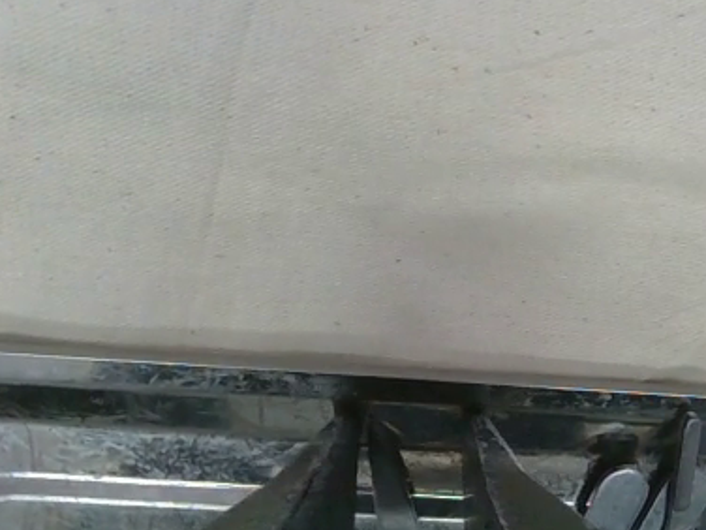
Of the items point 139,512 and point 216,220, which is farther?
point 139,512

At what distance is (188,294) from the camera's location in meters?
0.142

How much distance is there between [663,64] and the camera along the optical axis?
121 mm

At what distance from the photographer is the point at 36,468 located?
15.5 centimetres

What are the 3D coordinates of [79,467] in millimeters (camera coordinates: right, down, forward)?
(-55, 41, 154)

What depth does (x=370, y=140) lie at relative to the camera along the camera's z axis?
129 millimetres

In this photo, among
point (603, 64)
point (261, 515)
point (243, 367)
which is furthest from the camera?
point (243, 367)

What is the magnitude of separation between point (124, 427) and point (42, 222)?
42 millimetres

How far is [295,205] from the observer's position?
0.135m

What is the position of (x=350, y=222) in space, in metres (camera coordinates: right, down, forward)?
(0.000, -0.008, 0.135)

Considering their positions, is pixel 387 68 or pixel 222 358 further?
pixel 222 358

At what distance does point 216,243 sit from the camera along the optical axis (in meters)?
0.138

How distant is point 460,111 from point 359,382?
0.180 feet

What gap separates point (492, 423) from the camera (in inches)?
5.47

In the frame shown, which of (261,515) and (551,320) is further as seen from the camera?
(551,320)

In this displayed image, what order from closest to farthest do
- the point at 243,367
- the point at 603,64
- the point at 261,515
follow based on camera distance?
the point at 261,515, the point at 603,64, the point at 243,367

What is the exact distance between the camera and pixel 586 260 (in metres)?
0.133

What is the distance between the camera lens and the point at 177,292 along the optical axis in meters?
0.142

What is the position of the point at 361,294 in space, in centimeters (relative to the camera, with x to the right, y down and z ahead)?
(0.2, 0.6, 13.9)

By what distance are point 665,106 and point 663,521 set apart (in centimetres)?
8.8

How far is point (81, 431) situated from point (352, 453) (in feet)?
0.181

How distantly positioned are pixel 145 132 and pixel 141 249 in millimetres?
21

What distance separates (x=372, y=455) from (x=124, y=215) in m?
0.064
